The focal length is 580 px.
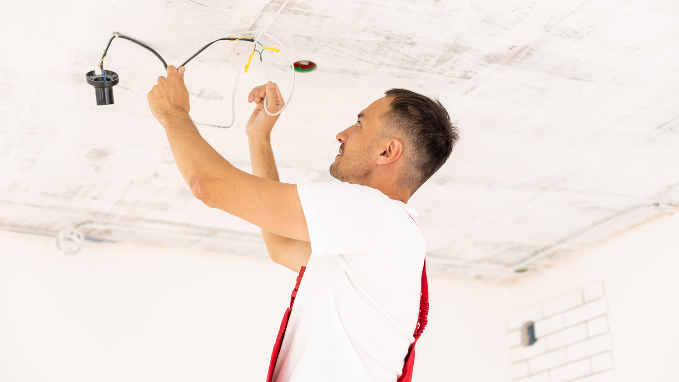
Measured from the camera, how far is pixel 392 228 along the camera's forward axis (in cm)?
118

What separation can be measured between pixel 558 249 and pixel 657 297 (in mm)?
515

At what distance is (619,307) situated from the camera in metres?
2.70

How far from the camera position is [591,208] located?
8.14 ft

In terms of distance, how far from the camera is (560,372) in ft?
9.58

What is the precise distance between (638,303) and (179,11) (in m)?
2.30

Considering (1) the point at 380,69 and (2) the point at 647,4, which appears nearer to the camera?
(2) the point at 647,4

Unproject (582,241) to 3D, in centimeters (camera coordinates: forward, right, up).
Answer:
(284, 119, -25)

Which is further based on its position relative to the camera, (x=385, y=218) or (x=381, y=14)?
(x=381, y=14)

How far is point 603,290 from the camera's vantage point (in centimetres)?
280

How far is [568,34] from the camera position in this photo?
149 centimetres

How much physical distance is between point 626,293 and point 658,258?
0.75 feet

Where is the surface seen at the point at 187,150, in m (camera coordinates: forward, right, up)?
(1.17, -0.30, 0.08)

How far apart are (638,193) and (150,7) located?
6.42ft

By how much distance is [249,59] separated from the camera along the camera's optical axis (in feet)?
4.50

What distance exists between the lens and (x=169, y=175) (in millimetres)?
2232

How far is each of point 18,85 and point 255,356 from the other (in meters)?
1.61

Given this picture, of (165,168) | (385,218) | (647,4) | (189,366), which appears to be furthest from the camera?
(189,366)

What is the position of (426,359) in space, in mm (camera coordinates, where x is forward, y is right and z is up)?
(3129, 466, -903)

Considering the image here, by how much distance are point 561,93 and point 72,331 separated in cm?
218

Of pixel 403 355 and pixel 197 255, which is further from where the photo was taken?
pixel 197 255

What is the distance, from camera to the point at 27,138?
1.98 metres

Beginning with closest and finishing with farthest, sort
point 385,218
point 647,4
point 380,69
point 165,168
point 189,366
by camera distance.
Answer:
point 385,218 → point 647,4 → point 380,69 → point 165,168 → point 189,366
